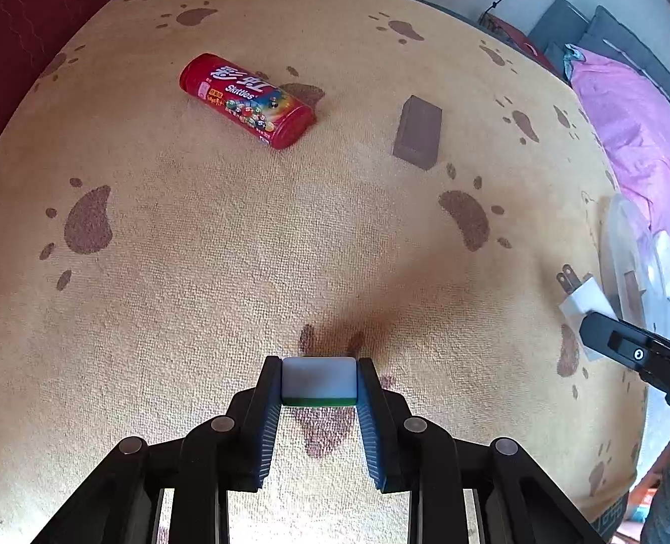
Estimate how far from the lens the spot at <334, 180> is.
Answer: The spot at <334, 180> sits about 179 millimetres away.
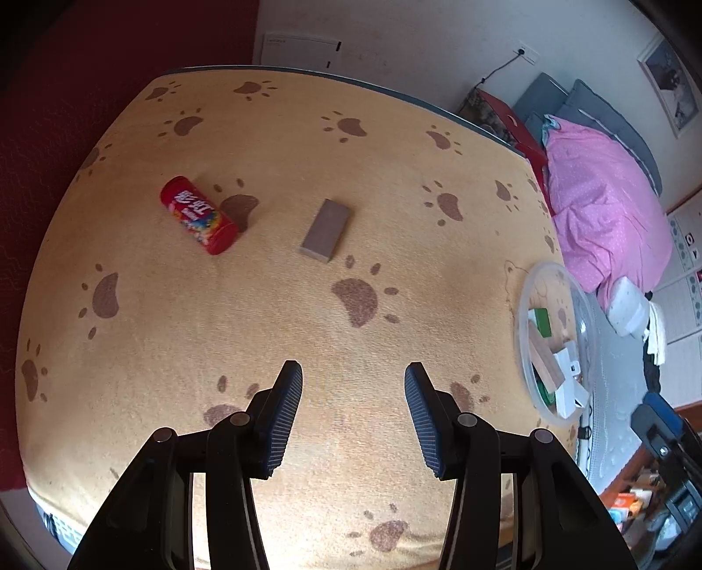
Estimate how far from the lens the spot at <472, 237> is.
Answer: The spot at <472, 237> sits about 305 millimetres away.
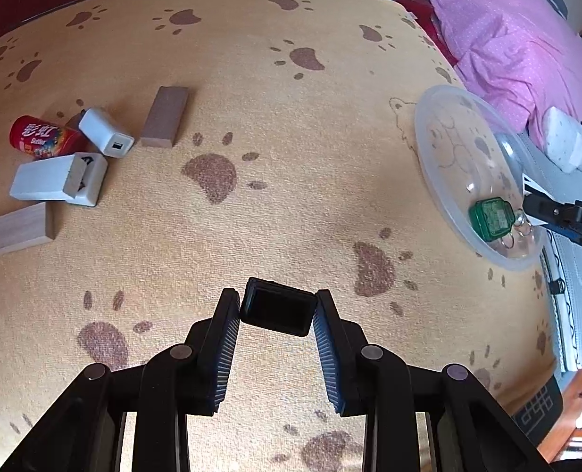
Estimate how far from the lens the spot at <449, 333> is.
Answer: The spot at <449, 333> sits about 222 millimetres away.
